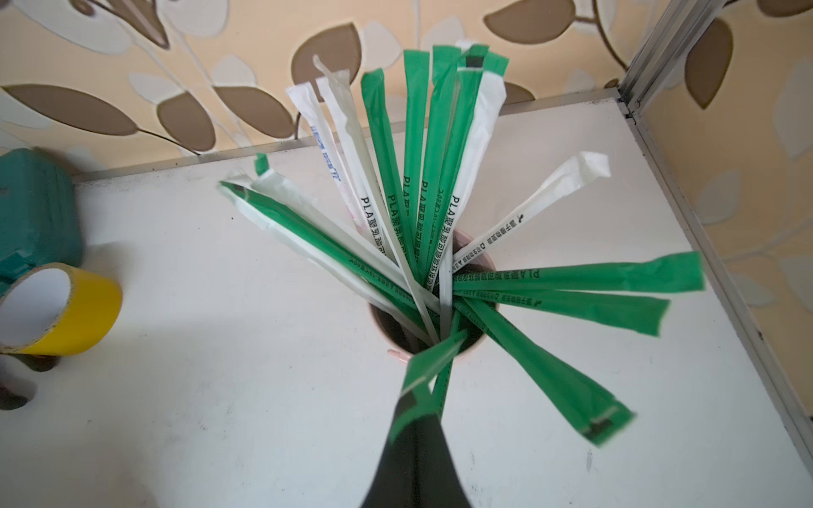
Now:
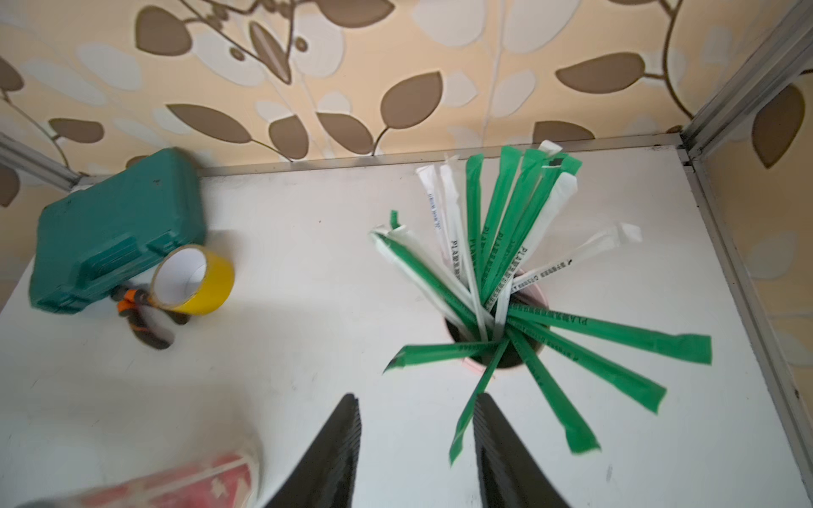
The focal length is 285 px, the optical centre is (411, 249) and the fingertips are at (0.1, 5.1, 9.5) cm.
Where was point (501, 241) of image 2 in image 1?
[428, 192]
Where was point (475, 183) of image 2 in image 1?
[379, 113]
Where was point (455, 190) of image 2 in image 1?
[341, 112]
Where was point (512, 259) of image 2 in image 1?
[445, 215]
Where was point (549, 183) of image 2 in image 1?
[470, 94]
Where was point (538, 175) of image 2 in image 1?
[454, 85]
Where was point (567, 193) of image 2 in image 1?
[494, 105]
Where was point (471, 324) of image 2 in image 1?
[408, 308]
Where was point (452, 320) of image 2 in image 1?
[382, 306]
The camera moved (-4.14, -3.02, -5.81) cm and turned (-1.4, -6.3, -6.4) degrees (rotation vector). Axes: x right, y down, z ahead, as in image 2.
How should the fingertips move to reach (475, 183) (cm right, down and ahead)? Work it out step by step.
Match in image 1: (379, 113)
Lens distortion: small
With the camera's turn undone = (379, 113) rotated by (1.4, 6.3, 6.4) degrees = (426, 104)
Parallax in y = 104 - 183 = -79 px
Pixels from centre = 104 - 249 = -145 px
Depth = (focal length * move down - pixels from centre * move ahead) / parallax = (285 * (-3.02) - (-145) * (-5.81)) / (-79) = (-860.7 - 842.45) / (-79) = -1703.15 / (-79) = 21.6 cm
Right of the camera: about 4.8 cm
Down from the camera: about -4.6 cm
From the fingertips = (right, down, depth) - fingertips = (4.8, -4.6, 21.6) - (0.1, 5.1, 9.5) = (4.7, -9.7, 12.1) cm
Between the fingers? no
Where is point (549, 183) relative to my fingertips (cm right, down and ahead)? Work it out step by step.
Match in image 1: (470, 94)
Lens distortion: small
With the camera's turn undone = (470, 94) rotated by (1.4, 6.3, 6.4) degrees = (523, 89)
Parallax in y = 89 - 183 = -94 px
Pixels from centre = 89 - 249 = -160 px
Depth = (focal length * move down - pixels from centre * move ahead) / parallax = (285 * (-3.02) - (-160) * (-5.81)) / (-94) = (-860.7 - 929.6) / (-94) = -1790.3 / (-94) = 19.0 cm
Right of the camera: about 9.2 cm
Down from the camera: about -4.1 cm
From the fingertips = (right, down, depth) - fingertips = (9.2, -4.1, 19.0) - (0.1, 5.1, 9.5) = (9.1, -9.2, 9.5) cm
Between the fingers? no
